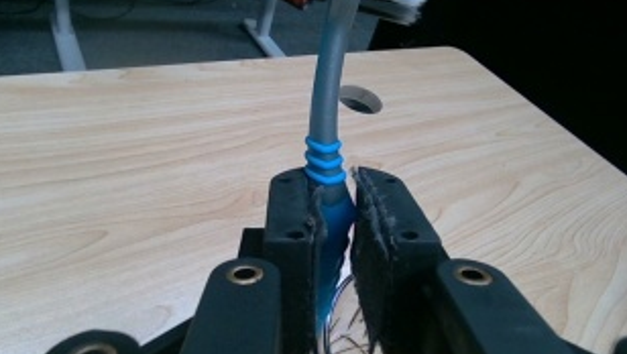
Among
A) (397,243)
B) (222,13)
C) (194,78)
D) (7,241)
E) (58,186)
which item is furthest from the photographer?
(222,13)

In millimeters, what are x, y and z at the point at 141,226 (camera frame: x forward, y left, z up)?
(273, 109, -31)

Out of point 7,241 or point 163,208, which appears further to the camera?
point 163,208

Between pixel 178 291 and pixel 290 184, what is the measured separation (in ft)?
0.579

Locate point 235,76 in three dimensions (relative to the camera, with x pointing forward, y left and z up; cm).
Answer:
(42.5, 7.6, 9.8)

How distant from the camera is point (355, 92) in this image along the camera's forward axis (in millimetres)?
468

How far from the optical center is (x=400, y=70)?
0.537 meters

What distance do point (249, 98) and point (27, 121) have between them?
7.08 inches

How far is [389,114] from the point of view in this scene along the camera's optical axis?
45.6cm

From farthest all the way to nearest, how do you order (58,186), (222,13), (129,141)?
(222,13)
(129,141)
(58,186)

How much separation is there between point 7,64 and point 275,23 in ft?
3.635

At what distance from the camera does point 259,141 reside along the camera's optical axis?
365 millimetres

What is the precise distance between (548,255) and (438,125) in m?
0.166

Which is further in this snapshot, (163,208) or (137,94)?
(137,94)

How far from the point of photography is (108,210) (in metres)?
0.275

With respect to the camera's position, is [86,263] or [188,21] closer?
[86,263]

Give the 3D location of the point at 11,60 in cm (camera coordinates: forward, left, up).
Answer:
(131.8, 93.9, 36.4)

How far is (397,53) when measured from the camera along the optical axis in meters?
0.568

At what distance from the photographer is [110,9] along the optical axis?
1.685 metres

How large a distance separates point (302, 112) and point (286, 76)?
0.060 meters

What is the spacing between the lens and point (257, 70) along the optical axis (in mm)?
444

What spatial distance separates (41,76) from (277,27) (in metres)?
1.750

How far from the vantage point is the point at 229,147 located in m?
0.350
